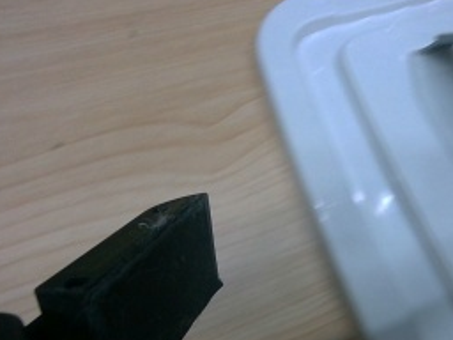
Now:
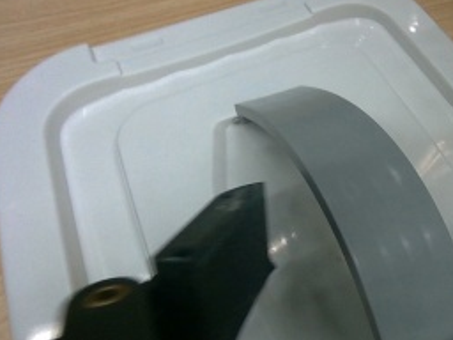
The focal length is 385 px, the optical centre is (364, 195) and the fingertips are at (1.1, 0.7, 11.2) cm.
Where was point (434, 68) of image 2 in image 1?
out of view
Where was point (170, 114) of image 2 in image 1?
[372, 44]
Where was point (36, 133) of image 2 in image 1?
[285, 48]
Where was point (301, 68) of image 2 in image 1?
out of view
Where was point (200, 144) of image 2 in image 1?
[397, 66]
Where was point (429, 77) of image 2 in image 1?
out of view
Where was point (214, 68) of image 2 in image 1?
[397, 15]
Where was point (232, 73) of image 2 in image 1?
[411, 20]
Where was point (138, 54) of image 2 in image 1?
[344, 0]
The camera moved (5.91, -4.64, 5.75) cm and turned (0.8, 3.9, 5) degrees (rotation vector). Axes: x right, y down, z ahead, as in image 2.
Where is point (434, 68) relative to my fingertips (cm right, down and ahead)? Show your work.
In image 1: out of view, so can't triangulate
Estimated depth ≈ 16.4 cm
Right of the camera = (x − centre x) × depth / focal length = (434 − 364) × 16.4 / 385 = 3.0 cm
Down from the camera = (y − centre y) × depth / focal length = (68 − 195) × 16.4 / 385 = -5.4 cm
From the fingertips = (right, down, depth) − fingertips = (3.0, -5.4, 16.4) − (1.1, 0.7, 11.2) = (1.9, -6.1, 5.2) cm
If I closed now, would that point be between the fingertips? no
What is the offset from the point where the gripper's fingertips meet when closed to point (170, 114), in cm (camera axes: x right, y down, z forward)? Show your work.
In image 1: (372, 44)
Lens distortion: small
With the camera's turn undone = (372, 44) rotated by (-0.8, -3.9, -5) degrees = (333, 51)
Disparity in x = 333 − 170 = 163 px
Pixels from centre = 333 − 364 = -31 px
Depth = (focal length × move right − pixels from centre × move ahead) / disparity = (385 × 5.91 − (-31) × 5.75) / 163 = (2275.35 − (-178.25)) / 163 = 2453.6 / 163 = 15.1 cm
Right of the camera = (x − centre x) × depth / focal length = (170 − 364) × 15.1 / 385 = -7.6 cm
Down from the camera = (y − centre y) × depth / focal length = (114 − 195) × 15.1 / 385 = -3.2 cm
From the fingertips = (right, down, depth) − fingertips = (-7.6, -3.2, 15.1) − (1.1, 0.7, 11.2) = (-8.7, -3.9, 3.9) cm
If I closed now, would that point be between the fingertips? no
